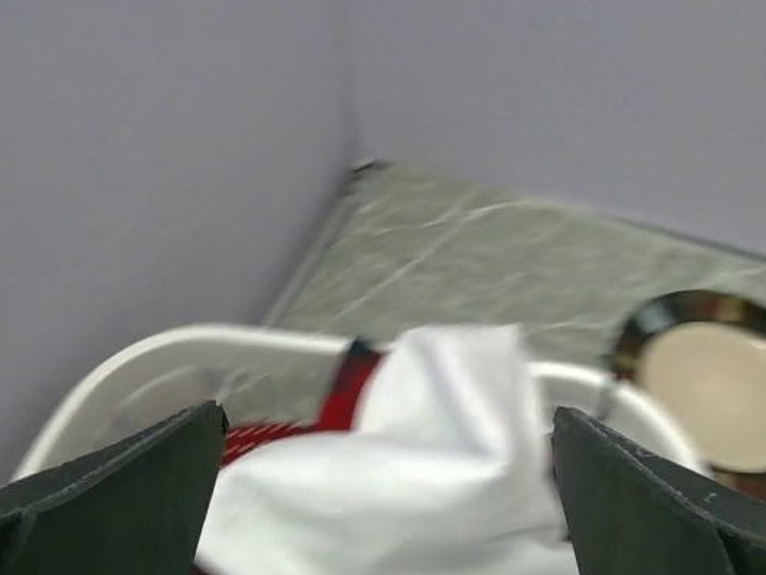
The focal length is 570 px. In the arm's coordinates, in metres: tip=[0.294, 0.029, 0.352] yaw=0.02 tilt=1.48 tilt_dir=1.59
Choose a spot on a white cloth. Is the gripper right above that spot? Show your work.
White cloth: pixel (398, 539)
Spot straight below the gripper: (393, 554)
Error right in the picture ≈ 0.003 m
Error up in the picture ≈ 0.006 m
Picture right, in the arm's axes = (cos(yaw), sin(yaw)) = (cos(0.02), sin(0.02)) = (1.000, 0.020)
Picture up, in the arm's axes = (-sin(yaw), cos(yaw)) = (-0.020, 1.000)
Move = error right * picture right + error up * picture up = 0.003 * (1.000, 0.020) + 0.006 * (-0.020, 1.000) = (0.003, 0.006) m
New position = tip + move = (0.294, 0.029) + (0.003, 0.006) = (0.297, 0.035) m
Length of the move = sqrt(0.003^2 + 0.006^2) = 0.007 m
Lined up (within 0.02 m)? 0.007 < 0.02, so yes
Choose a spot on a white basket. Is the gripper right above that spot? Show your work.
White basket: pixel (130, 385)
Spot straight below the gripper: (393, 554)
Error right in the picture ≈ -0.182 m
Error up in the picture ≈ 0.123 m
Picture right, in the arm's axes = (cos(yaw), sin(yaw)) = (cos(0.02), sin(0.02)) = (1.000, 0.020)
Picture up, in the arm's axes = (-sin(yaw), cos(yaw)) = (-0.020, 1.000)
Move = error right * picture right + error up * picture up = -0.182 * (1.000, 0.020) + 0.123 * (-0.020, 1.000) = (-0.184, 0.119) m
New position = tip + move = (0.294, 0.029) + (-0.184, 0.119) = (0.110, 0.148) m
Length of the move = sqrt((-0.184)^2 + 0.119^2) = 0.219 m
Lined up (within 0.02 m)? 0.219 >= 0.02, so no
